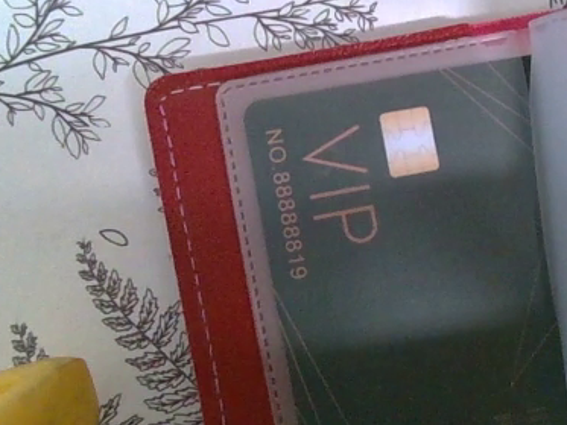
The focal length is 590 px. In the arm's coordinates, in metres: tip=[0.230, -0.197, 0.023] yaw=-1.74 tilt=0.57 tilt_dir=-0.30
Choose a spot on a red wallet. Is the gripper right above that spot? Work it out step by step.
Red wallet: at (247, 390)
Spot straight below the gripper: (379, 369)
Gap right in the picture: about -0.023 m
Gap up in the picture: about -0.004 m
Picture right, in the arm's axes = (cos(yaw), sin(yaw)) = (cos(-1.74), sin(-1.74)) = (-0.168, -0.986)
Picture up, in the arm's axes = (-sin(yaw), cos(yaw)) = (0.986, -0.168)
Move = gap right * picture right + gap up * picture up = -0.023 * (-0.168, -0.986) + (-0.004) * (0.986, -0.168) = (0.000, 0.023) m
Target = tip + move = (0.230, -0.197) + (0.000, 0.023) = (0.230, -0.174) m
Length of the move = sqrt(0.000^2 + 0.023^2) = 0.023 m
Lined up (within 0.02 m)? 0.023 >= 0.02, so no
